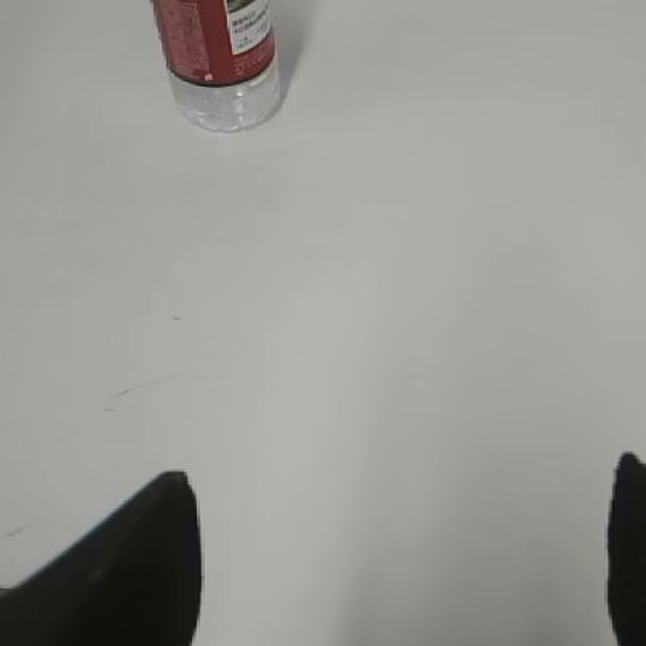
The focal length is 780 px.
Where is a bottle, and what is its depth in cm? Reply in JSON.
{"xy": [219, 47], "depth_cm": 40.8}
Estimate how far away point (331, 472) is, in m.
0.329
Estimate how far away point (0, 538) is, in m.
0.306
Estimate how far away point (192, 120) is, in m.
0.450
